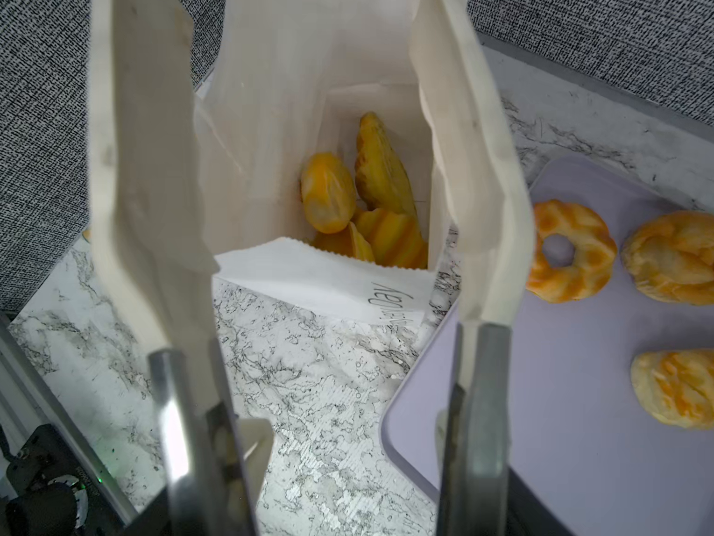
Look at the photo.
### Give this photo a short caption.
Gripper above a bag of pastries

### The spot at pixel (x=546, y=227) and the purple board at (x=592, y=421): distance?
Roughly 18.3 centimetres in a straight line.

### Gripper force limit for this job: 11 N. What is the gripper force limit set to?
11 N

### distance camera the purple board at (x=592, y=421)
31.6 centimetres.

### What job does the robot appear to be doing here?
It seems to be packing bread and pastries into a paper bag.

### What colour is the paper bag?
White

### What's the extra depth of the spot at pixel (x=581, y=195) beyond the spot at pixel (x=484, y=189)?
by 28.5 centimetres

### If you measured from the camera, would the spot at pixel (x=457, y=355) or the spot at pixel (x=605, y=420) be closer?
Closer: the spot at pixel (x=457, y=355)

